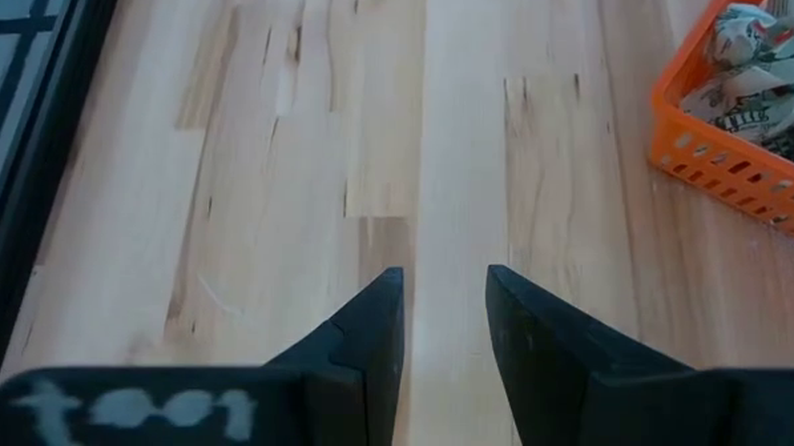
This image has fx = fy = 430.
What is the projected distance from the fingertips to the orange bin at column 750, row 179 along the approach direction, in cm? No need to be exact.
6 centimeters
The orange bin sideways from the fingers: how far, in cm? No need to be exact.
12 centimeters right
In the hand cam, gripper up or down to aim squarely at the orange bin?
Up
